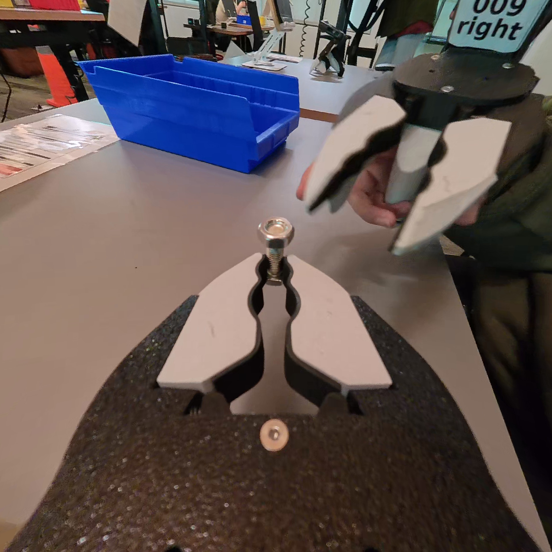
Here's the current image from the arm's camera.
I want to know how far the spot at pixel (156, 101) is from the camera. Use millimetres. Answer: 337 millimetres.
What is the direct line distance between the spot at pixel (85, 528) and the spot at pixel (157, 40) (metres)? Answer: 3.694 metres.
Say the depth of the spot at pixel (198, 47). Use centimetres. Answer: 73.5 centimetres.
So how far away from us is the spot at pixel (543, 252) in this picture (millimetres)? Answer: 214 millimetres.
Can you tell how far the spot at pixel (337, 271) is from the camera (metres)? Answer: 0.248 metres.
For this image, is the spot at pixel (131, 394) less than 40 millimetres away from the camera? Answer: No.
